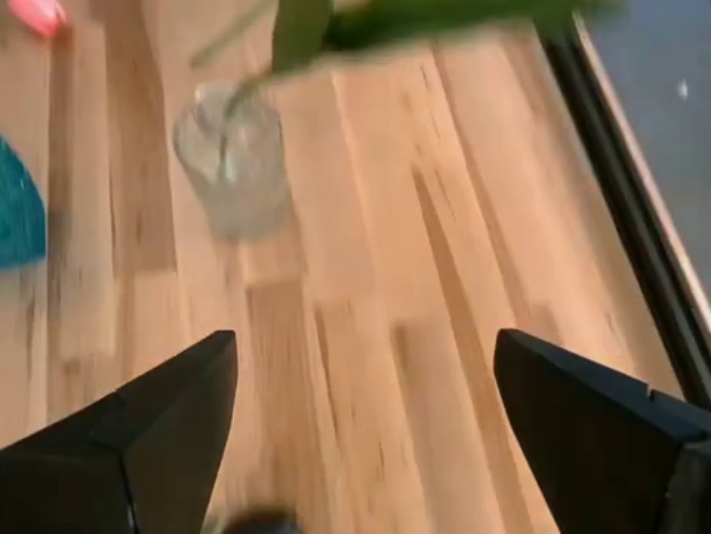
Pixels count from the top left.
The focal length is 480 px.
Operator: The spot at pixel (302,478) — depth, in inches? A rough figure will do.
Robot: Looks like 12 in.
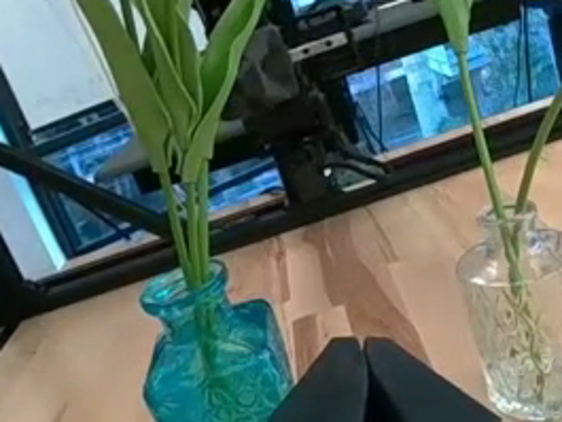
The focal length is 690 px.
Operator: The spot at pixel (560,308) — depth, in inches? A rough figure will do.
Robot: Looks like 13 in.
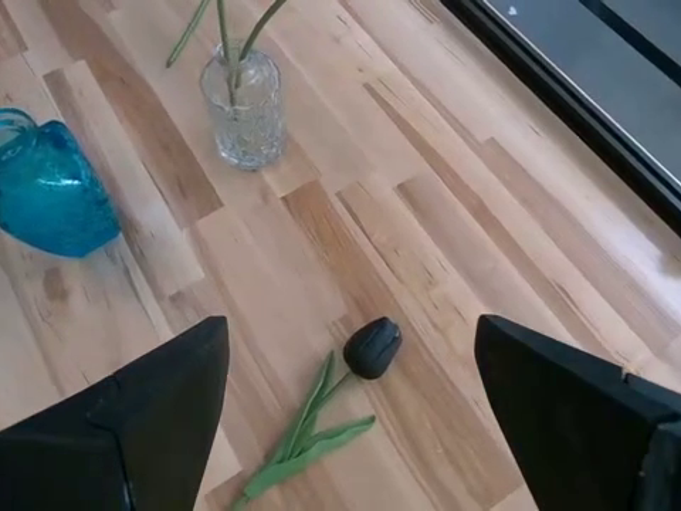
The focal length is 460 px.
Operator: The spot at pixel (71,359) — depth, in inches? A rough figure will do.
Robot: Looks like 14 in.
